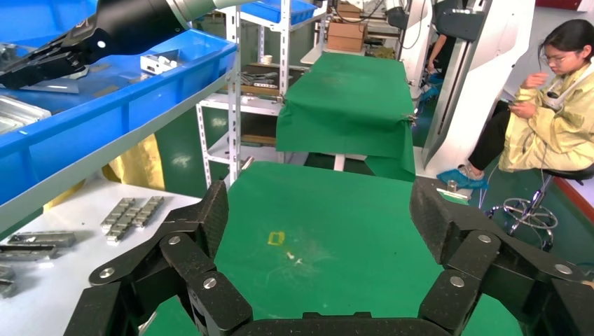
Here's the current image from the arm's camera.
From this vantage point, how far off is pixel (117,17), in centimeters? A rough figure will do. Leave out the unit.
32

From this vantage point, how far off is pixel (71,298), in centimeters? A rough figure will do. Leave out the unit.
51

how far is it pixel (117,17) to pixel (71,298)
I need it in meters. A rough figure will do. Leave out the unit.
0.46

